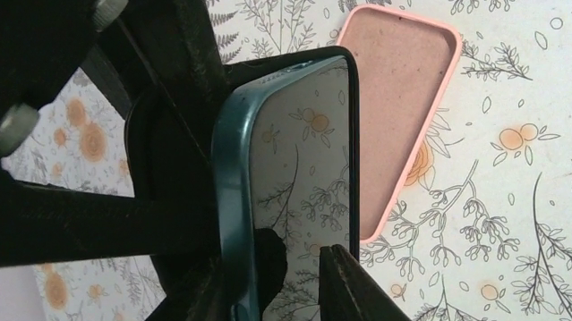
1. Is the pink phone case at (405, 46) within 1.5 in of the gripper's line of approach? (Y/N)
N.
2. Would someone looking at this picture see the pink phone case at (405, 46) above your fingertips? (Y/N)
Y.
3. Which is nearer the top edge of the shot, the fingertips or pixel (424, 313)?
The fingertips.
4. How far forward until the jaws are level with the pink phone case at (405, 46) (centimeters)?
About 18.0 cm.
